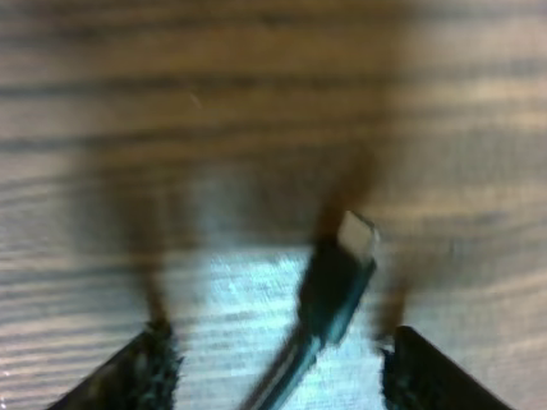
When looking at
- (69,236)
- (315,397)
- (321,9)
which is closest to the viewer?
(321,9)

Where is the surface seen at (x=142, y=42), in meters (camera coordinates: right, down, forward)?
(-0.022, -0.027, 0.069)

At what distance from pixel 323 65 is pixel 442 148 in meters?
0.03

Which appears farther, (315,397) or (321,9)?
(315,397)

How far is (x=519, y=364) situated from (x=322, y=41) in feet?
0.32

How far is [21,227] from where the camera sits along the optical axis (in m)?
0.09

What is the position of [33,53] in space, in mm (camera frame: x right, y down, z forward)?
(-40, -25, 70)

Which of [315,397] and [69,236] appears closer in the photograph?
[69,236]

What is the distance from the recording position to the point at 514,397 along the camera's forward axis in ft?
0.37

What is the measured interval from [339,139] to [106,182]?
4.5 centimetres

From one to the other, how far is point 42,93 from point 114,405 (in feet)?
0.17

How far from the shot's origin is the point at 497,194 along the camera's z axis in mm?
83

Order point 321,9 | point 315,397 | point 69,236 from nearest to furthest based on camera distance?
point 321,9 < point 69,236 < point 315,397

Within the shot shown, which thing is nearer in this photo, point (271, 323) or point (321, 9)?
point (321, 9)

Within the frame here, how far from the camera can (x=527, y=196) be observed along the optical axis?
84mm

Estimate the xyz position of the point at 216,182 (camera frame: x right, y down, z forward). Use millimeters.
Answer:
(-11, -5, 81)

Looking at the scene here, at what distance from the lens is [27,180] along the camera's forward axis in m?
0.08

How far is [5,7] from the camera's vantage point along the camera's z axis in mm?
66

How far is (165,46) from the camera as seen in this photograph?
69 millimetres

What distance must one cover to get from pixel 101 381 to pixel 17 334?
4.5 cm

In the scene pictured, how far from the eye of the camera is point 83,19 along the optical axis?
67 millimetres

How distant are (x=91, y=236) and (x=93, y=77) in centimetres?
3.3

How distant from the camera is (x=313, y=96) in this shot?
0.240 feet
